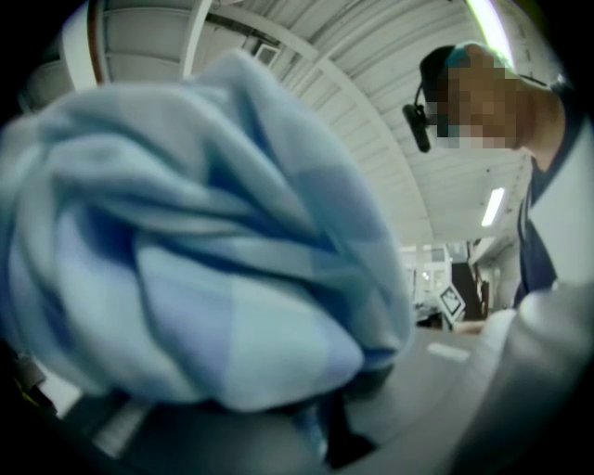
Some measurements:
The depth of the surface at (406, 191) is 1.95 m.
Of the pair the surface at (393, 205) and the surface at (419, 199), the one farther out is the surface at (393, 205).
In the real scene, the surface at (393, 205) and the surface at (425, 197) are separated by 0.64 m, point to point.
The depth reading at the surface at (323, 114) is 1.24 m.
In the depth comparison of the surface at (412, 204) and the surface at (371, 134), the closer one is the surface at (371, 134).
